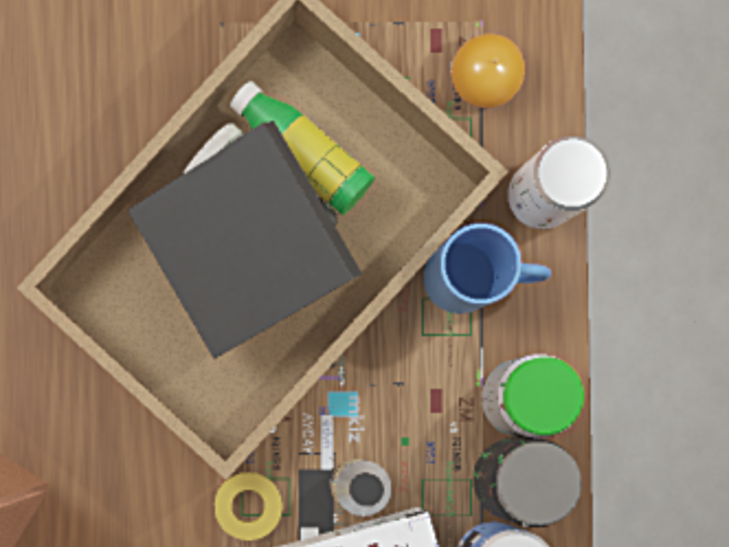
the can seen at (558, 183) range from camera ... 1.28 meters
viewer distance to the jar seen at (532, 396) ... 1.27 meters
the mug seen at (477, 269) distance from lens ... 1.39 meters
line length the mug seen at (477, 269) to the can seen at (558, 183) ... 0.14 meters
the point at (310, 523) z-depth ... 1.35 meters
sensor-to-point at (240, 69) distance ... 1.34 meters
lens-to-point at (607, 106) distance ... 2.36 meters
